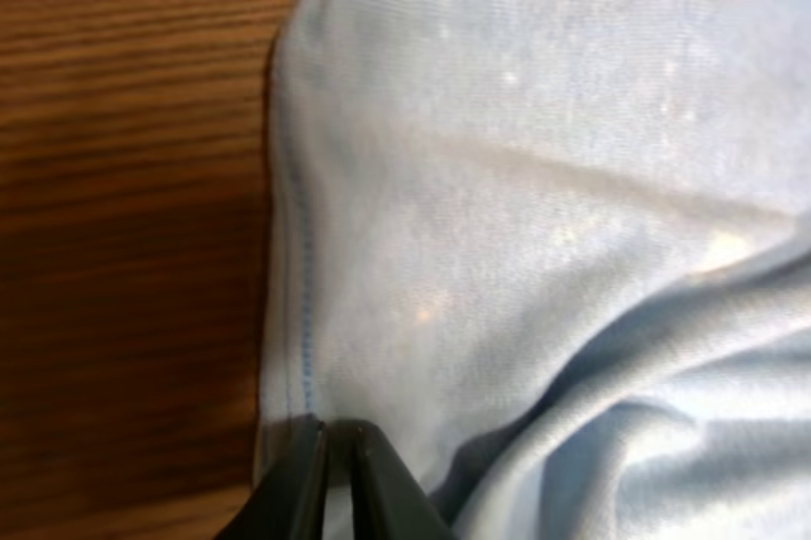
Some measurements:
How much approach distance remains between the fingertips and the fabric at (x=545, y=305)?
13 mm.
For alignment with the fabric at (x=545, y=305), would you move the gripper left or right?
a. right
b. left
a.
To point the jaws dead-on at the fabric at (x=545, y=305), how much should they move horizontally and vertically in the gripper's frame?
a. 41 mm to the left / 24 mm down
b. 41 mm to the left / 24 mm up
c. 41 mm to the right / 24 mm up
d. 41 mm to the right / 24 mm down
c.
